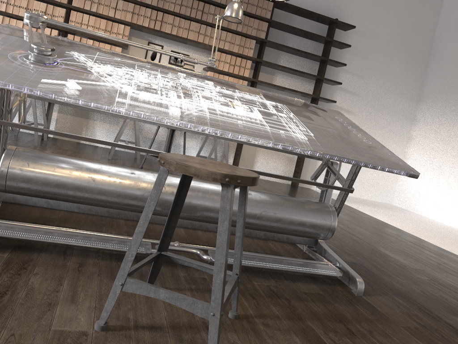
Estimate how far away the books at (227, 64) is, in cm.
530.9
